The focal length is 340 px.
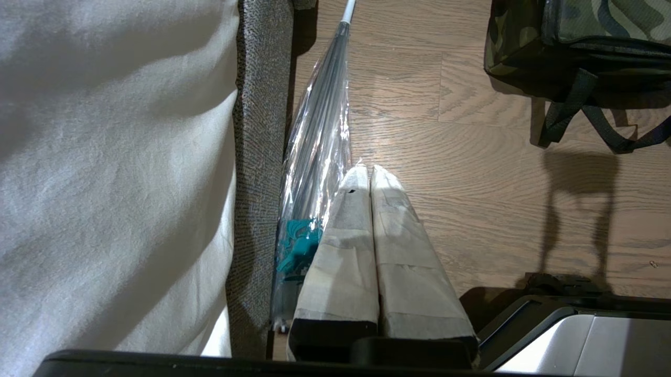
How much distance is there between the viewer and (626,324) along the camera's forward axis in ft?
1.124

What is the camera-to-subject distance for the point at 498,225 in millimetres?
602

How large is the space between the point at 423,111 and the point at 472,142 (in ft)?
0.339

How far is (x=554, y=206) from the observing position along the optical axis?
0.600 metres

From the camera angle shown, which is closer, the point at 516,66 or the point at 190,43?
the point at 190,43

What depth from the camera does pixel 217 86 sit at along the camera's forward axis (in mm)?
243

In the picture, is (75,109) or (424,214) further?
(424,214)

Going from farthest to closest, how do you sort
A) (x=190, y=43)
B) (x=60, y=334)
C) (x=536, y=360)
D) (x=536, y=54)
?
(x=536, y=54)
(x=536, y=360)
(x=190, y=43)
(x=60, y=334)

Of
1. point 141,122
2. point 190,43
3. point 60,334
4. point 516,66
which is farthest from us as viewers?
point 516,66

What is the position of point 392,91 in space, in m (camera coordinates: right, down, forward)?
(0.104, -0.188, 0.619)

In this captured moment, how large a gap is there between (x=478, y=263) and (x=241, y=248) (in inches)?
17.54

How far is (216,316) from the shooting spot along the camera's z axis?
26.1 centimetres

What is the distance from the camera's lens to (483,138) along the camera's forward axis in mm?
610

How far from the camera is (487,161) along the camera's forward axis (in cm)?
60.8

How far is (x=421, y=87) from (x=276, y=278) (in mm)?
418

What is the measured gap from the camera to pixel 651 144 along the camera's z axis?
59.2cm

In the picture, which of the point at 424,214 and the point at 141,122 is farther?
the point at 424,214

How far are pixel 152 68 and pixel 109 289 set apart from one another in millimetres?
106

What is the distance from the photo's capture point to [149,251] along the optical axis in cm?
16.3

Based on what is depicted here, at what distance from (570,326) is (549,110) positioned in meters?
0.412

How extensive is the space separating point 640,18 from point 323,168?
0.479m

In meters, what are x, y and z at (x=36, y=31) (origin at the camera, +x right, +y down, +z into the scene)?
(-0.095, -0.053, 0.109)

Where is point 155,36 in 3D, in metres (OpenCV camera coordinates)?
(-0.088, -0.078, 0.166)
